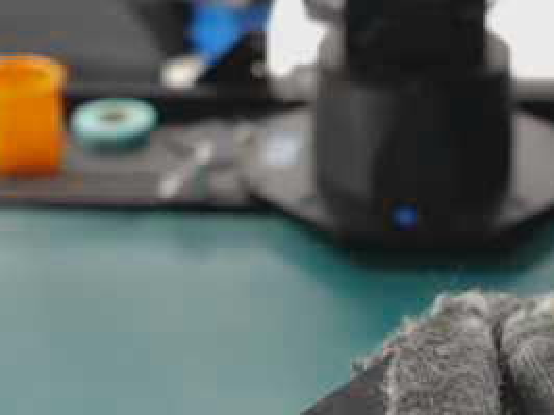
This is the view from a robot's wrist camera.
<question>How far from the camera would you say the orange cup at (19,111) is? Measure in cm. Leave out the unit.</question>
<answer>86.0</answer>
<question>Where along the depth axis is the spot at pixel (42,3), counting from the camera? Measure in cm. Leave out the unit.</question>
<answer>216.4</answer>
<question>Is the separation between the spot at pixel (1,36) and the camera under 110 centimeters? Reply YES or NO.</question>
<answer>NO</answer>
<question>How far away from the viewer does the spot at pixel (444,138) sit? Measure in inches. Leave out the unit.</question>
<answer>30.5</answer>
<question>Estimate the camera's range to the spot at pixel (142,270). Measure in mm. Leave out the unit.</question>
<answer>769</answer>
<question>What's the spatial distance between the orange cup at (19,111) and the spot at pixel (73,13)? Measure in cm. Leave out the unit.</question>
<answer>130.2</answer>
